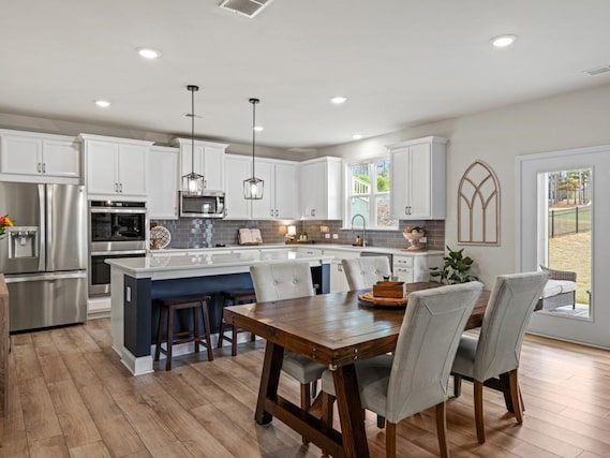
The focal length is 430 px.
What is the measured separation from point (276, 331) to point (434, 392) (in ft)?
2.77

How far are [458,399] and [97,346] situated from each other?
346 cm

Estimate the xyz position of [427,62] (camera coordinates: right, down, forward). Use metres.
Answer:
(1.04, -1.41, 3.63)

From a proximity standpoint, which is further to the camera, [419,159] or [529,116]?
[419,159]

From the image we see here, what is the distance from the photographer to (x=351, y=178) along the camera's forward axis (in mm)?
7211

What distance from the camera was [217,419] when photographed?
9.12 feet

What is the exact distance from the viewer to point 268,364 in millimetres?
2673

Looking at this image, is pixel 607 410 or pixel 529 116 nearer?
pixel 607 410

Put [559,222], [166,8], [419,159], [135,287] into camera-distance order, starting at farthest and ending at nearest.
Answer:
1. [419,159]
2. [559,222]
3. [135,287]
4. [166,8]

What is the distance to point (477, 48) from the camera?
10.9 feet

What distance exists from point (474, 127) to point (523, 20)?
250 centimetres

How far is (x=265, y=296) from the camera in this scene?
9.79ft

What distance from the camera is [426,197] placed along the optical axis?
18.2 ft

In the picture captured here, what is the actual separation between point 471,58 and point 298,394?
2993mm

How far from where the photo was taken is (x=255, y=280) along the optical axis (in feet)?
9.84

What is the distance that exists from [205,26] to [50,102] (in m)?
2.88

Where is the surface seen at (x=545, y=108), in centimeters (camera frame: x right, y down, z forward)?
(259, -129, 459)

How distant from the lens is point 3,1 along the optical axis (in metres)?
2.74

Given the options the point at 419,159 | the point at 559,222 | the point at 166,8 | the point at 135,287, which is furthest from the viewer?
the point at 419,159

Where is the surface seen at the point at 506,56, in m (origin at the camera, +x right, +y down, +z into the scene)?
(1.63, -1.39, 3.45)

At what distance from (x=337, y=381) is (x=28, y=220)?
14.9ft

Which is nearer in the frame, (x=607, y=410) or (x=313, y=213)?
(x=607, y=410)

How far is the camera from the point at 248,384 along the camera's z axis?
3.38m
